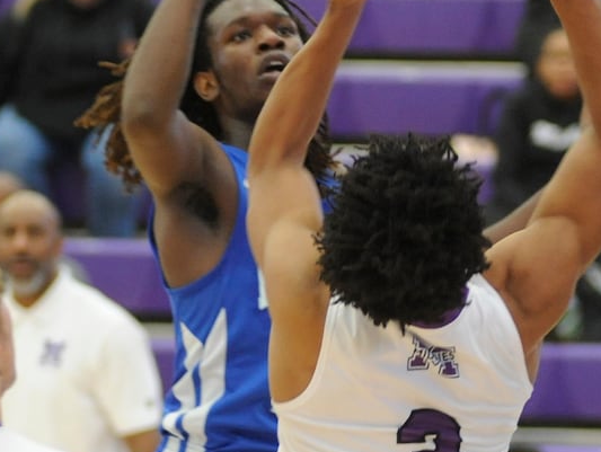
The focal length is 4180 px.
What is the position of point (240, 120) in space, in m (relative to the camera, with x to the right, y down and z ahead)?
(-0.11, -0.20, 7.99)

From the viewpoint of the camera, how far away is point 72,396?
1233 cm

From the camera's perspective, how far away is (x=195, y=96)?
8.19 meters

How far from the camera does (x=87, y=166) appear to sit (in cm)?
1724

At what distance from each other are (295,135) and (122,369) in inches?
228

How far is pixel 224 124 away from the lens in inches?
317

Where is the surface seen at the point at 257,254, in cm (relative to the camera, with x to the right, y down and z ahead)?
(-7, 5, 675)

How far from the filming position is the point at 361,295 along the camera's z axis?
20.3 feet

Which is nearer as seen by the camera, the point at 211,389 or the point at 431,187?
the point at 431,187

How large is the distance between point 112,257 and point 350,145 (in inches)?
47.5

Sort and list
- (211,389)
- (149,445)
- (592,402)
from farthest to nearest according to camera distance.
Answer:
(592,402) > (149,445) > (211,389)

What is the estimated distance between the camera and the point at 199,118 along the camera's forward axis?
8.23m

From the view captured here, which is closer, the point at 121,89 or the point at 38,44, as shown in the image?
the point at 121,89

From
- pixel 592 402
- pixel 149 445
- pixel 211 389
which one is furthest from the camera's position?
pixel 592 402

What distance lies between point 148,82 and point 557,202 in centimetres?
89

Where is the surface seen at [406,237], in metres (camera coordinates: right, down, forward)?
(0.16, 0.02, 6.18)

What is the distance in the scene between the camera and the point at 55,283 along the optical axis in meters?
12.7

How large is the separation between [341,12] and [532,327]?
23.8 inches

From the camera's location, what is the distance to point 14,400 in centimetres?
1239

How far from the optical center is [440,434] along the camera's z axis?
640 centimetres

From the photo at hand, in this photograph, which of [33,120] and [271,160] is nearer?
[271,160]

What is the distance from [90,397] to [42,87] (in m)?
5.02

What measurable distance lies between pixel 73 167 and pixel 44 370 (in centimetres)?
554
